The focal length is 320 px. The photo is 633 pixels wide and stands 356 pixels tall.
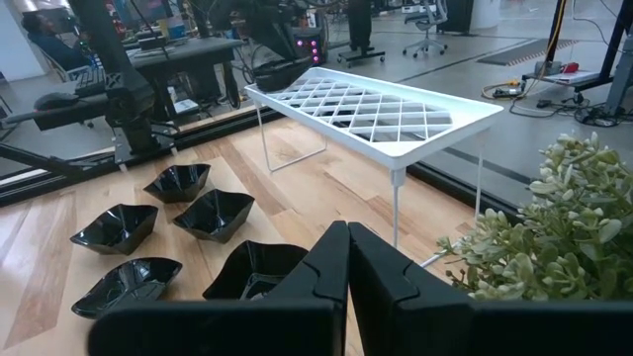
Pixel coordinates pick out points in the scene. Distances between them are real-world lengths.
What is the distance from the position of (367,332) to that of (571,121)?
2759 millimetres

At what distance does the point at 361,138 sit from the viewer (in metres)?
0.283

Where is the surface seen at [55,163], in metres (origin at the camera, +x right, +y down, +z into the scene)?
(-0.508, -0.029, 0.618)

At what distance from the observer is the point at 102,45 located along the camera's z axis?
57.9cm

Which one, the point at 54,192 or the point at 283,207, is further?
the point at 54,192

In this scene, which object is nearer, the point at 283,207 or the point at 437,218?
the point at 437,218

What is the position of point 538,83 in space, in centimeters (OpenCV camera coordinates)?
(190.5, -81.8, 273.4)

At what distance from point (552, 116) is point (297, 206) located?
2545 mm

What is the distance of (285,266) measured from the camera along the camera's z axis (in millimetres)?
355

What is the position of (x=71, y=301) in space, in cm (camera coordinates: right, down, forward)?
(-28.3, 14.1, 36.6)

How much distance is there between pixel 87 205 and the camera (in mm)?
543

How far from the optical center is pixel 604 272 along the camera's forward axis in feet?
0.381

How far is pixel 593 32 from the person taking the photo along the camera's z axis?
3438mm

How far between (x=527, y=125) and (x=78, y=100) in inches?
98.71

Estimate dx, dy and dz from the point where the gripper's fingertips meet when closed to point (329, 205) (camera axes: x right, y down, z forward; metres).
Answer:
(0.008, 0.021, 0.366)

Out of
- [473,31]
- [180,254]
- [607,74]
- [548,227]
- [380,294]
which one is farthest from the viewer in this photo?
[473,31]

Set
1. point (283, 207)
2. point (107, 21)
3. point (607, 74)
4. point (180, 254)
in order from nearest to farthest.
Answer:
point (180, 254), point (283, 207), point (107, 21), point (607, 74)

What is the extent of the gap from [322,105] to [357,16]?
3.930 metres

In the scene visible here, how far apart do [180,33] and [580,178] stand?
155.0cm

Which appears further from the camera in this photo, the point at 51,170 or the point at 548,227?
the point at 51,170

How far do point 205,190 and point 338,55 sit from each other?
385.0 centimetres

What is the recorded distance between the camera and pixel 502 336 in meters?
0.035

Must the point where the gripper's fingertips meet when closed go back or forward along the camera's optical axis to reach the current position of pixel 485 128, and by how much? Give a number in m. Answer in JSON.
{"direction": "forward", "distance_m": 0.180}

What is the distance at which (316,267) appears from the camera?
0.071 metres

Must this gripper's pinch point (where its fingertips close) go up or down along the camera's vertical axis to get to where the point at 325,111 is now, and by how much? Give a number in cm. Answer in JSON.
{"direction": "up", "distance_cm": 9.7}

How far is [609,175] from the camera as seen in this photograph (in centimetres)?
13.3

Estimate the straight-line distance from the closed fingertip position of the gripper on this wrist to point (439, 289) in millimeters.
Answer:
50
